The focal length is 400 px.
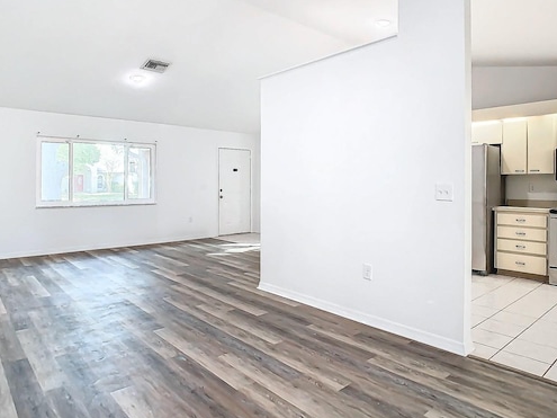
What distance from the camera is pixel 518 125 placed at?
16.3ft

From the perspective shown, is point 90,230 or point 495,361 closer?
point 495,361

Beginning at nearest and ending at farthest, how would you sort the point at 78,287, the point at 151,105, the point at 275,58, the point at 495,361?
the point at 495,361 → the point at 78,287 → the point at 275,58 → the point at 151,105

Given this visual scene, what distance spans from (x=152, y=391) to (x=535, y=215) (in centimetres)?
461

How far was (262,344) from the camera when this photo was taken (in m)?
2.93

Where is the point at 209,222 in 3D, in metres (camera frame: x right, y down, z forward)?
(-1.48, 0.29, 8.59)

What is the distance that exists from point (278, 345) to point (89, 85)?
486cm

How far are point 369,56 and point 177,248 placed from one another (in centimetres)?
507

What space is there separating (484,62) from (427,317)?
11.9 feet

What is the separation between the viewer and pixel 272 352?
2.79 m

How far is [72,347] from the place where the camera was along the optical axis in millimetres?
2884

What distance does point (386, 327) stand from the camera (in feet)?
10.4

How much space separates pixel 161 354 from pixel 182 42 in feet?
12.7

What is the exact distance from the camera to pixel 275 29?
196 inches

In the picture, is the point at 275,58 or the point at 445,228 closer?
the point at 445,228

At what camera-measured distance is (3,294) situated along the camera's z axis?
166 inches

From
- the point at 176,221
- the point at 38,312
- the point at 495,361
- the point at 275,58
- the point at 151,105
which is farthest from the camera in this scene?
the point at 176,221

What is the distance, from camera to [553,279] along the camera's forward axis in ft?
15.0

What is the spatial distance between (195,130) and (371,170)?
570 centimetres

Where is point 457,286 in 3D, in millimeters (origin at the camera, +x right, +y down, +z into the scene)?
(1243, 537, 2768)

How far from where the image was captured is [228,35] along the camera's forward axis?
195 inches

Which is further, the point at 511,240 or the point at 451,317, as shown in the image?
the point at 511,240

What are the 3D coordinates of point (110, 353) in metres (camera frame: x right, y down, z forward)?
(-1.16, 0.99, 2.79)
